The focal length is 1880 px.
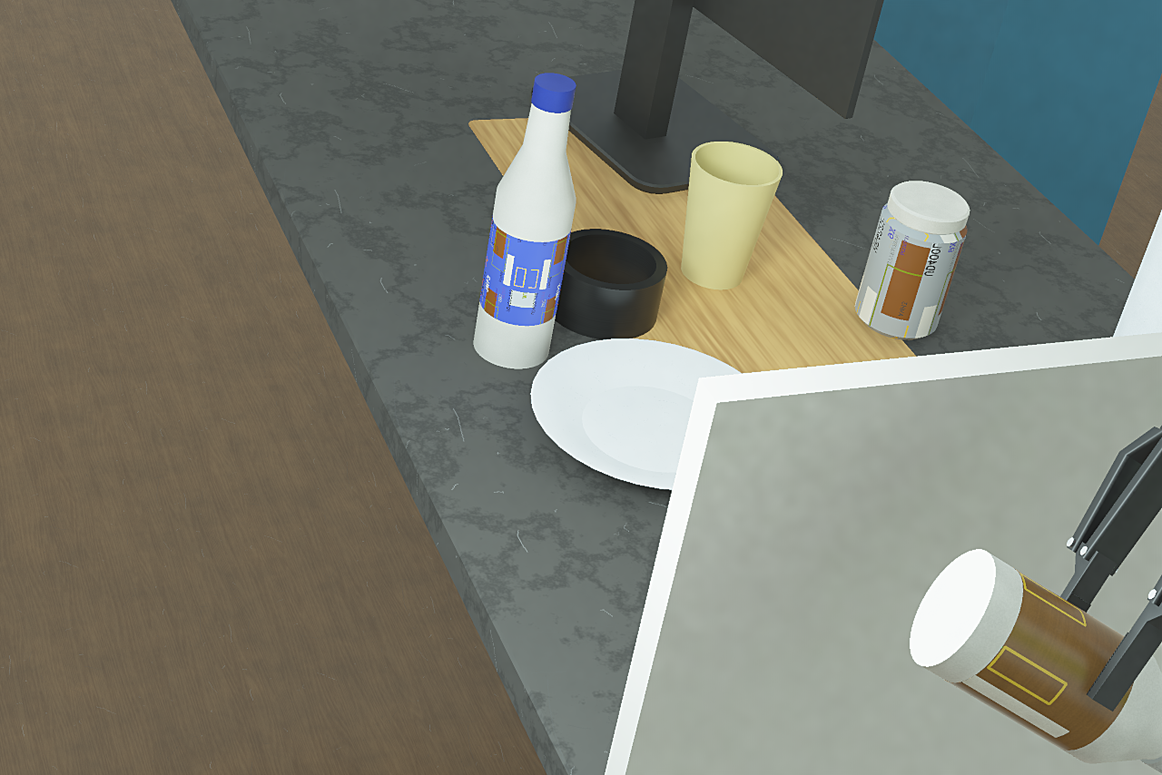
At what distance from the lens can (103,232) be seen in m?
2.982

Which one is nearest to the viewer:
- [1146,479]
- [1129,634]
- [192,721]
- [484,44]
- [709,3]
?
[1129,634]

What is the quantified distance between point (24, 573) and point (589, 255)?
3.533 ft

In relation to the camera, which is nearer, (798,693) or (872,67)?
(798,693)

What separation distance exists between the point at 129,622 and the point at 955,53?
1.365 meters

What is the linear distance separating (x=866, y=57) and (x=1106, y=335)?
332mm

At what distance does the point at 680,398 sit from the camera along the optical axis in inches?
57.26

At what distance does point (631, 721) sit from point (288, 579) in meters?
1.440

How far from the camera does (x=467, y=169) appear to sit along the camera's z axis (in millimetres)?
1711

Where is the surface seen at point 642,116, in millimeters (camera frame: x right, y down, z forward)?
(58, -258, 1790)

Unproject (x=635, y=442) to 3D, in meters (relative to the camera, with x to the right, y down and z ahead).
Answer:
(0.040, 0.041, 1.398)

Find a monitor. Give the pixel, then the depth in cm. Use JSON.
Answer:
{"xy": [671, 130], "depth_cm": 181.9}

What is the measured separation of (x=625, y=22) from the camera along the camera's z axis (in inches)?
80.27

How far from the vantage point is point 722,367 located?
1472mm

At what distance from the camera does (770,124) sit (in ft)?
6.193

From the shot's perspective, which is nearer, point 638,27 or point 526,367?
point 526,367

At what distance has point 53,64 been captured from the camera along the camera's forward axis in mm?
3417

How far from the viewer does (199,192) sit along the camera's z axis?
3.130 meters
